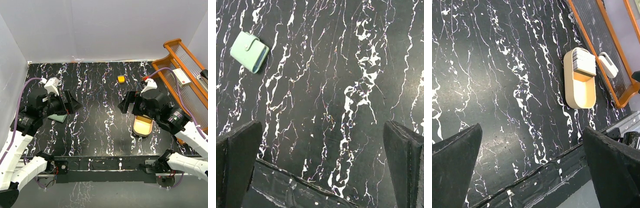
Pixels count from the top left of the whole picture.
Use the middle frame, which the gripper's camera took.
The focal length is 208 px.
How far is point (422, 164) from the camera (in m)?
0.086
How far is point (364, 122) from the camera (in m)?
0.390
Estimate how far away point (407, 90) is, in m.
0.359
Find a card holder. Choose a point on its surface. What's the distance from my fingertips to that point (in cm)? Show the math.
Where the fingertips would meet: at (322, 124), depth ≈ 14.9 cm
Card holder: at (249, 51), depth ≈ 52.0 cm
Forward = object depth - fingertip depth = 52.0 - 14.9 = 37.1 cm
Right of the fingertips ≈ -20.2 cm
Down from the fingertips ≈ -14.0 cm
Distance = sqrt(forward^2 + right^2 + down^2) = sqrt(37.1^2 + (-20.2)^2 + (-14.0)^2) = 44.5 cm
